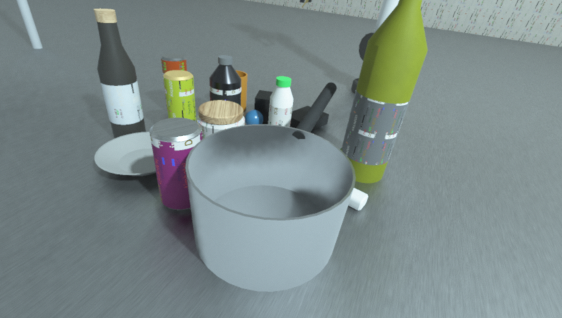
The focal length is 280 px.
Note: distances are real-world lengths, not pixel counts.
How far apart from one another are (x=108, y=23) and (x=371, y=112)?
44.8cm

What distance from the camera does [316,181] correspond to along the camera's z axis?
0.436 m

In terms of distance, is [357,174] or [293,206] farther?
[357,174]

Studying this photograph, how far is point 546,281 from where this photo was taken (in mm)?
375

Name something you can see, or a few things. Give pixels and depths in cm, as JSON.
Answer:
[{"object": "pot", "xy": [268, 189], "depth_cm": 47.4}, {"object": "bottle", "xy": [385, 89], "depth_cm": 43.1}, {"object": "plate", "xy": [127, 155], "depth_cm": 51.5}]

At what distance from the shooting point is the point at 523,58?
6.443 ft

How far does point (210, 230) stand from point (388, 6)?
81.2 cm

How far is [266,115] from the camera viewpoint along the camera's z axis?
69.1 cm

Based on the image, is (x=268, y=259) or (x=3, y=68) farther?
(x=3, y=68)

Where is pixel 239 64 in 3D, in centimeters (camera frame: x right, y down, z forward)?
(-16.1, -37.0, 111.7)

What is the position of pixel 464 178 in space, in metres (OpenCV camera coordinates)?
(0.368, 0.039, 0.570)

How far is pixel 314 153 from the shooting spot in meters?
0.423

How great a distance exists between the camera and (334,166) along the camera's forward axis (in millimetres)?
396

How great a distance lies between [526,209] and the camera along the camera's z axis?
0.504 meters

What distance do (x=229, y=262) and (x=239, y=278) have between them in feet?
0.083

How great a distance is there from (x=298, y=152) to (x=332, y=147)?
64 millimetres

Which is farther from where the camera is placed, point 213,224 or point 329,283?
point 329,283

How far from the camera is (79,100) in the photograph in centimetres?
70.0
